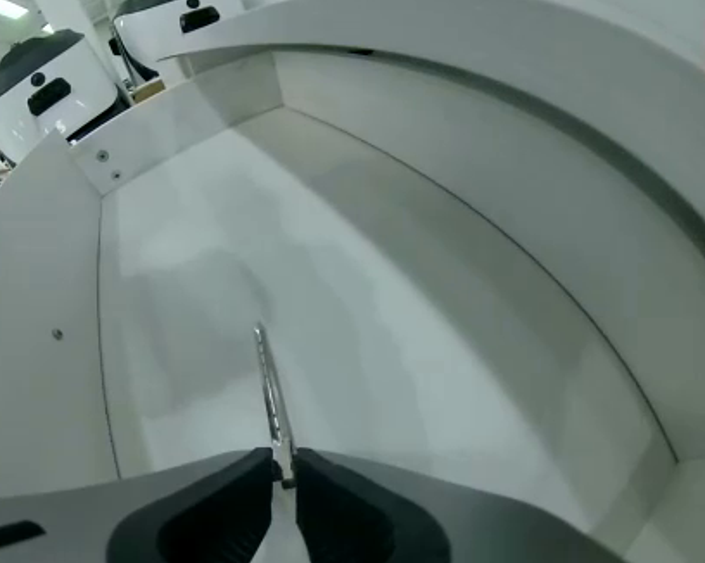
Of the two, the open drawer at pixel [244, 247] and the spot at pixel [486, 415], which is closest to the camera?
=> spot at pixel [486, 415]
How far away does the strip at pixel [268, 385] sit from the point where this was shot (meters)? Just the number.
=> 0.120
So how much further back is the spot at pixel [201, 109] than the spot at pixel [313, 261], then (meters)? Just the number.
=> 0.100
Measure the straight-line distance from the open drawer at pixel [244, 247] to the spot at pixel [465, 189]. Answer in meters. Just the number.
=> 0.169
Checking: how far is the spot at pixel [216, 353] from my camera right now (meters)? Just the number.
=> 0.130
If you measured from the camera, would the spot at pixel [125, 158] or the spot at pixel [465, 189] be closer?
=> spot at pixel [465, 189]
